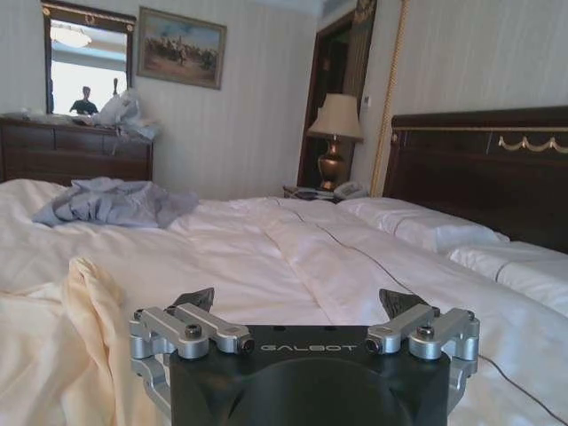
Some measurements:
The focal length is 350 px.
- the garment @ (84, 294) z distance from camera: 1.9 feet
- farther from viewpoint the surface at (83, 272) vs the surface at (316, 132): the surface at (316, 132)
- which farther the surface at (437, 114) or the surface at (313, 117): the surface at (313, 117)
